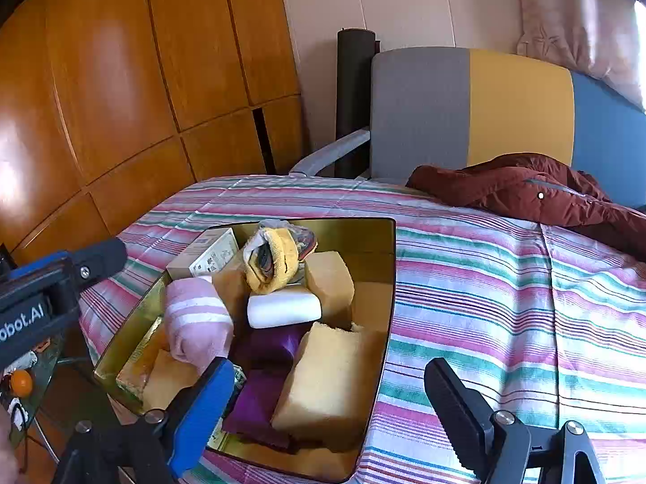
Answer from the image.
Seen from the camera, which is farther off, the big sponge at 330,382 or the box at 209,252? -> The box
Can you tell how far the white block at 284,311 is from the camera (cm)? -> 21.1 centimetres
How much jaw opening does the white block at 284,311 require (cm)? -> 2.8 centimetres
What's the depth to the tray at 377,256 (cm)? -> 34.0 centimetres
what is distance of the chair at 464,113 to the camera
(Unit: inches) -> 28.0 inches
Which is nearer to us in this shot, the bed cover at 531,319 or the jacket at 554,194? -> The bed cover
